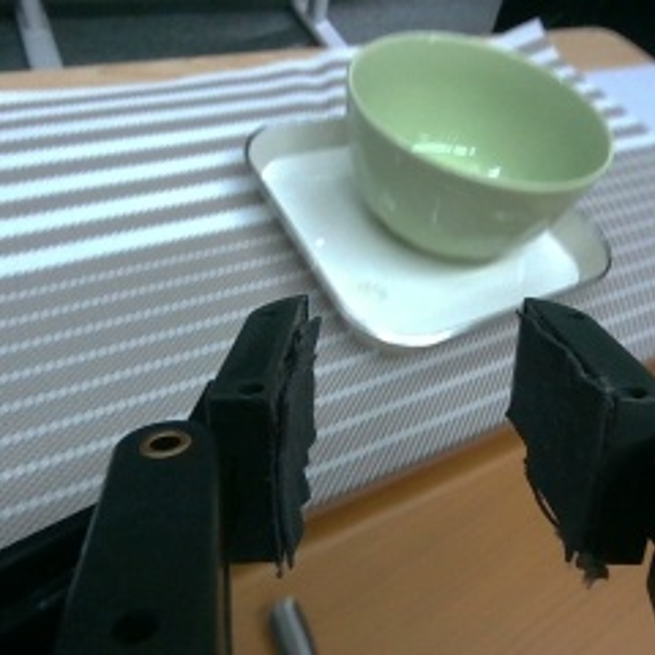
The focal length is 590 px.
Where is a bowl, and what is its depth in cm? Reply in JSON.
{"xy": [478, 140], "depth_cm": 31.8}
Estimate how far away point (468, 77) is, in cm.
30.4
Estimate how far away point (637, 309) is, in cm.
29.8
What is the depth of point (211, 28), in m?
1.590
